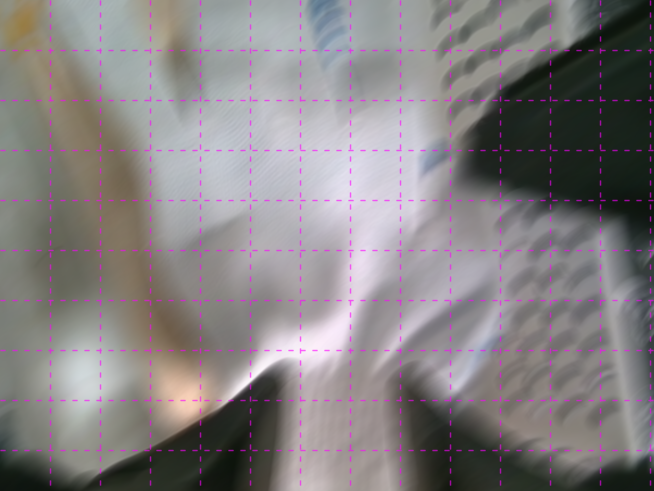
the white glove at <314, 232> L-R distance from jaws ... Left: 10mm
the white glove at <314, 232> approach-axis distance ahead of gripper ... 57mm
